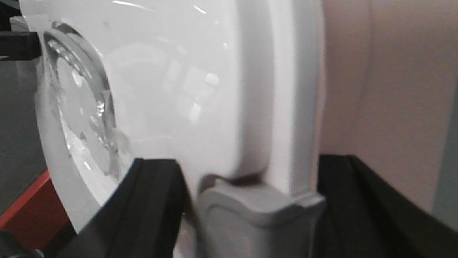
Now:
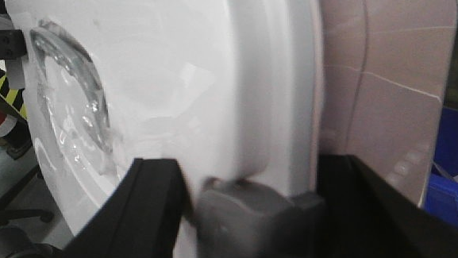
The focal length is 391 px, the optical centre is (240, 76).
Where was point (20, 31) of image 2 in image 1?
[35, 33]
